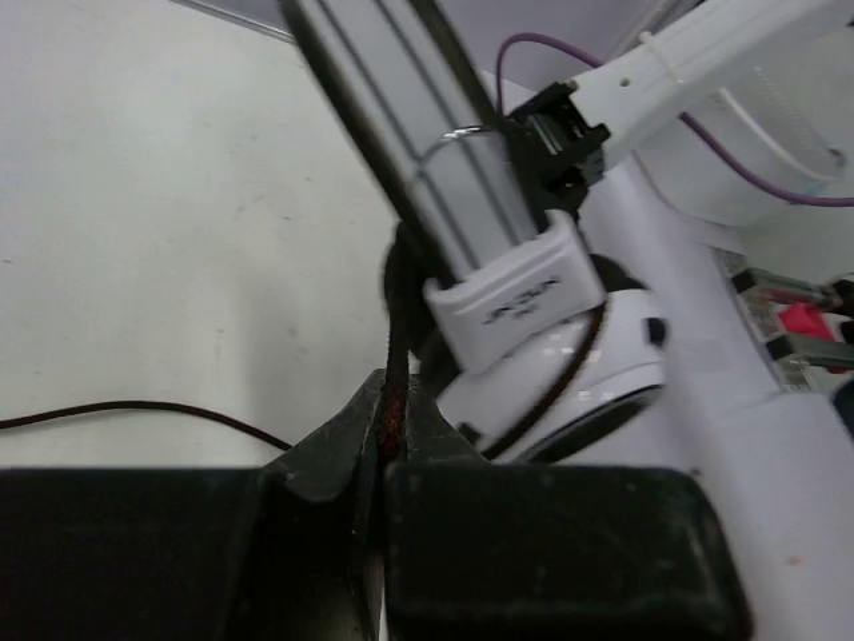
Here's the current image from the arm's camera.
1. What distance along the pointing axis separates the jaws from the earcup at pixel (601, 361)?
13 mm
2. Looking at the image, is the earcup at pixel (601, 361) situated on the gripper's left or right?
right
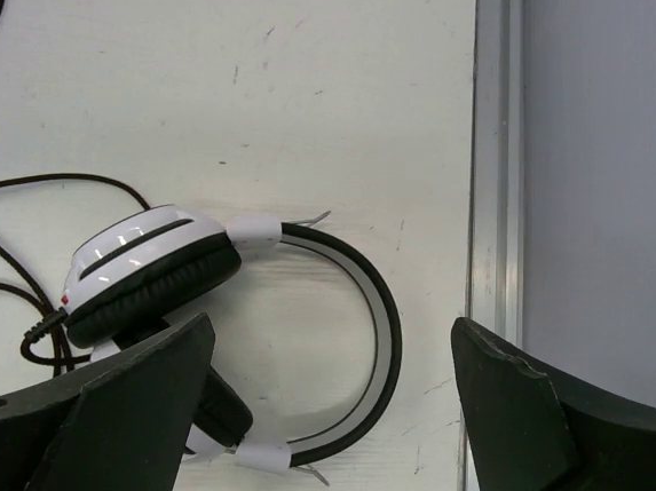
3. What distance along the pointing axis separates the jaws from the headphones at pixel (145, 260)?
68 mm
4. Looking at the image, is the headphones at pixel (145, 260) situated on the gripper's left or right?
left
